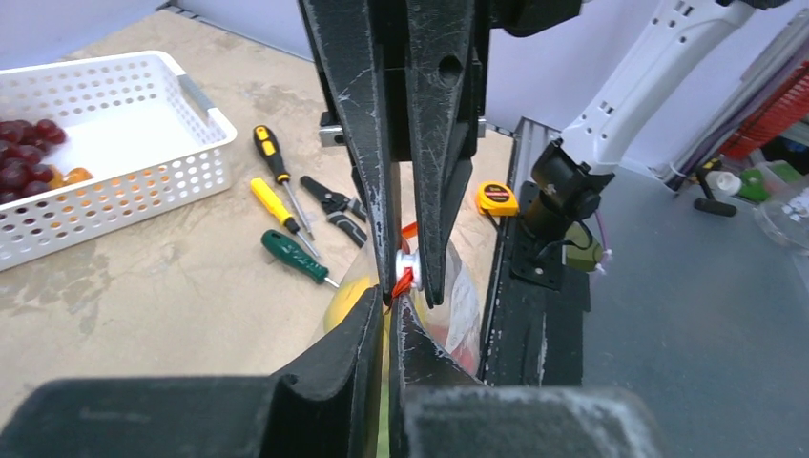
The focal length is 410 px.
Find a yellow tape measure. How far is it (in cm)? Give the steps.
Position in the image: (495, 200)
Edge pixels: (475, 198), (515, 198)
Span in pixels = 515 - 475 = 40 px
True span ~ 6.0 cm
Depth = focal length * true span / span in pixels = 410 * 6.0 / 40 = 61.5 cm
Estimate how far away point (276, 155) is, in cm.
55.5
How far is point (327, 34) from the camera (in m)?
0.134
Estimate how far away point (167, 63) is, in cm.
53.2
